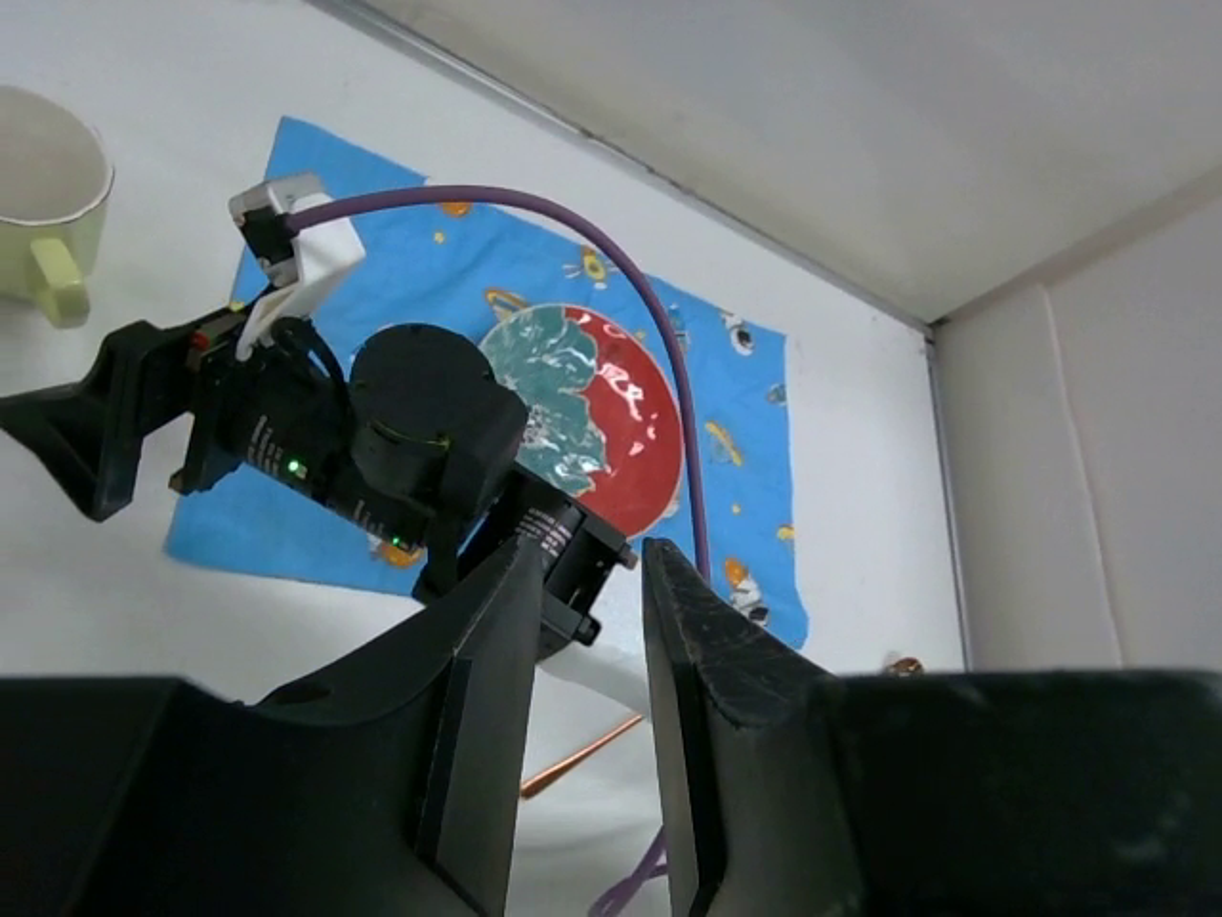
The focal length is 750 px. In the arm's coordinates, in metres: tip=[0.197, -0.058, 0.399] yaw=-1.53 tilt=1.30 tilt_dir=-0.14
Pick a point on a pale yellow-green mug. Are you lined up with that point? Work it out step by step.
Pale yellow-green mug: at (58, 172)
Spot straight below the gripper: (257, 683)
Gap right in the image ≈ -0.150 m
Gap up in the image ≈ 0.244 m
Image right, in the arm's axes = (cos(yaw), sin(yaw)) = (cos(-1.53), sin(-1.53)) = (0.041, -0.999)
Image up, in the arm's axes = (-sin(yaw), cos(yaw)) = (0.999, 0.041)
Move = gap right × image right + gap up × image up = -0.150 × (0.041, -0.999) + 0.244 × (0.999, 0.041) = (0.238, 0.160) m
Goal = tip + move = (0.197, -0.058) + (0.238, 0.160) = (0.435, 0.102) m
Length of the move = √(0.238² + 0.160²) = 0.287 m
Lined up (within 0.02 m)? 0.287 ≥ 0.02, so no
